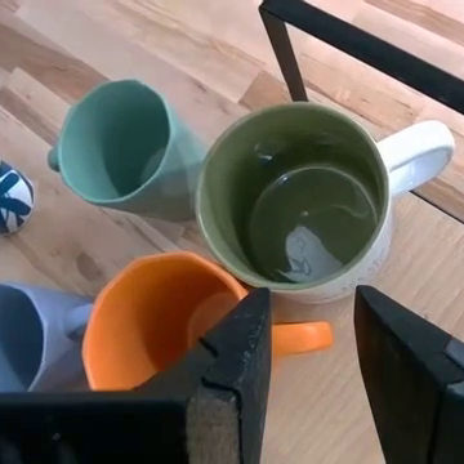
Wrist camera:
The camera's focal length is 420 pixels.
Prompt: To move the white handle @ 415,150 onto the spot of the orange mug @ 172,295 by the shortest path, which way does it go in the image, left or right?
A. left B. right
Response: A. left

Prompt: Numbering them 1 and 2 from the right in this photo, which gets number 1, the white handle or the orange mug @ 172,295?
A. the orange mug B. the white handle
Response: B. the white handle

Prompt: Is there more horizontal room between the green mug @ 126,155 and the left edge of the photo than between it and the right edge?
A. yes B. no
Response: B. no

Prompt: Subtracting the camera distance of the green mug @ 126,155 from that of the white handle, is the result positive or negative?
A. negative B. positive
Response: A. negative

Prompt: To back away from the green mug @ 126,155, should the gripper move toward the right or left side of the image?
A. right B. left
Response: A. right

